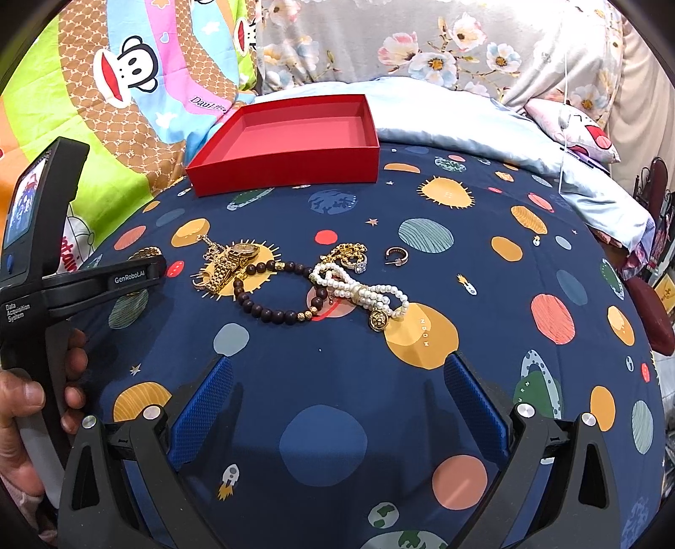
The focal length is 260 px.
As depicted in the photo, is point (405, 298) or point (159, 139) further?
point (159, 139)

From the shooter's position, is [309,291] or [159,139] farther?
[159,139]

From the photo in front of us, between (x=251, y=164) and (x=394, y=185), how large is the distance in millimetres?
170

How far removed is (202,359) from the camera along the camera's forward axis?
0.468 feet

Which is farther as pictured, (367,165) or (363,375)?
(367,165)

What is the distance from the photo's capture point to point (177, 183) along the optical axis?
0.352m

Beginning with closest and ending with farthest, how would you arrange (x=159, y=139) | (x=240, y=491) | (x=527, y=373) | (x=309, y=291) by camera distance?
(x=240, y=491)
(x=527, y=373)
(x=309, y=291)
(x=159, y=139)

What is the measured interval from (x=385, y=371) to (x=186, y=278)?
17.2cm

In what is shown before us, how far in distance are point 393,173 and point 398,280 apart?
196 mm

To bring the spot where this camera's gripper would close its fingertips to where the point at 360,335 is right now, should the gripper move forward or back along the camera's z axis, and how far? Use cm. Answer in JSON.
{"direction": "forward", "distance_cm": 2.5}

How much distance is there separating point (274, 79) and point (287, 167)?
43.13 inches

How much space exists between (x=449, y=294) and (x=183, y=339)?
188 mm

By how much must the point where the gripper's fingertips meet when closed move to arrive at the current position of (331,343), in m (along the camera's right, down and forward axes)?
(-0.006, -0.002, 0.022)

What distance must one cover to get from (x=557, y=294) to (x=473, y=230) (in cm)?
10.2

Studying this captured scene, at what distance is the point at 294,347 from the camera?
15.0 cm

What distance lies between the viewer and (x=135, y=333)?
0.153m

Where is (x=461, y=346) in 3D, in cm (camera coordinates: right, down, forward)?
(7.5, 3.8, 14.4)

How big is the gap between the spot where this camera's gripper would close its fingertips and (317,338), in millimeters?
29

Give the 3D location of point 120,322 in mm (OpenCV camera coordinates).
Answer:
(-181, 32, 159)

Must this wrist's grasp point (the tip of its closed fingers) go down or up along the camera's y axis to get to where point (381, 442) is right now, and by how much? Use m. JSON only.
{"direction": "down", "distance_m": 0.041}

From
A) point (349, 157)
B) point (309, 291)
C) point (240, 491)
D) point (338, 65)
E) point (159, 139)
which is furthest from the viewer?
point (338, 65)

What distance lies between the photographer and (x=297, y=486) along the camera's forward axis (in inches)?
3.73

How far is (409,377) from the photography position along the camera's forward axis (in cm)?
13.4

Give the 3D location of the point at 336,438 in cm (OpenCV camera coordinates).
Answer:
(-0.1, 7.6, 11.2)

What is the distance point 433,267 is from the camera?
192 mm

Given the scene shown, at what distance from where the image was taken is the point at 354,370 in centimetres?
13.8

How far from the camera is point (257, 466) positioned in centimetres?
10.1
